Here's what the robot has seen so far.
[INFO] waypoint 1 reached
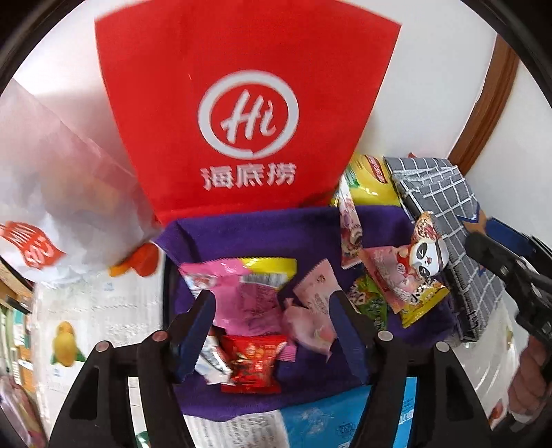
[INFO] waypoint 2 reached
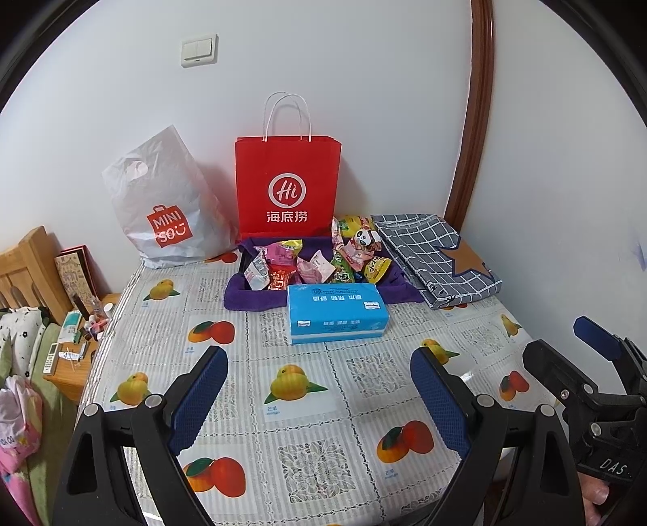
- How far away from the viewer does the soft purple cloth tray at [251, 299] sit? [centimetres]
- 42.5 centimeters.
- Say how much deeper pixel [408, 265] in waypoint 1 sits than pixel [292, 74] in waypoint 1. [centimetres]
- 4.6 centimeters.
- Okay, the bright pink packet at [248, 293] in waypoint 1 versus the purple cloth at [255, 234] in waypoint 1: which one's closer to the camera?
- The bright pink packet.
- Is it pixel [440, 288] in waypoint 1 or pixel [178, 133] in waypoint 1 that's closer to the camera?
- Pixel [178, 133] in waypoint 1.
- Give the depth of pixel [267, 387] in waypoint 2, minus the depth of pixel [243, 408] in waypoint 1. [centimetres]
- 18.5 centimeters.
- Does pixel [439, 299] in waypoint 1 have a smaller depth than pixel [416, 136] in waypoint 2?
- Yes.
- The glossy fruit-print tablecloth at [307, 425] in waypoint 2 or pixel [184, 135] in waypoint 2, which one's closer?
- The glossy fruit-print tablecloth at [307, 425] in waypoint 2.
